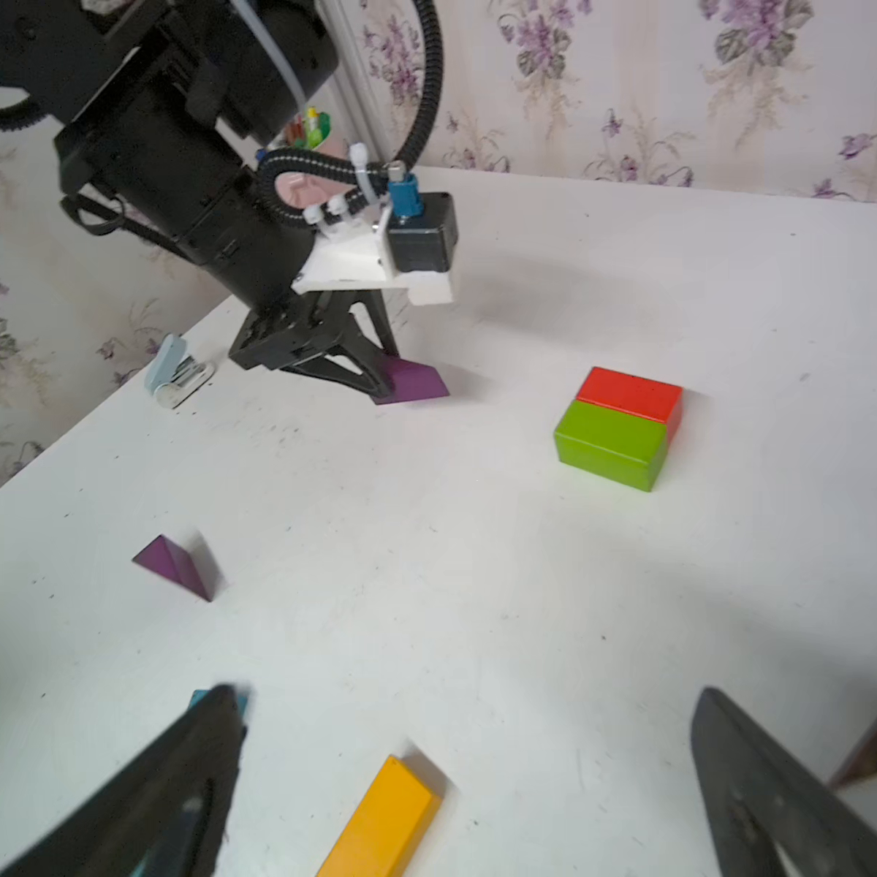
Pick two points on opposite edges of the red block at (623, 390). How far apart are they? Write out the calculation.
Actual size: about 6.1 cm
Opposite edges: (588, 375), (681, 416)
Apparent size = sqrt((681 - 588)^2 + (416 - 375)^2) = 102 px
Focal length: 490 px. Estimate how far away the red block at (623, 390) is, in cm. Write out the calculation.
Distance from the camera = focal length * actual size / apparent size = 490 * 6.1 / 102 = 29.3 cm
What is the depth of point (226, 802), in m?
0.091
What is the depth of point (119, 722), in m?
0.316
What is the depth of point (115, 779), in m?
0.070
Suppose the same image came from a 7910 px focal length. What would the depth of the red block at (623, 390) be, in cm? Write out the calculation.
Distance from the camera = focal length * actual size / apparent size = 7910 * 6.1 / 102 = 473.0 cm
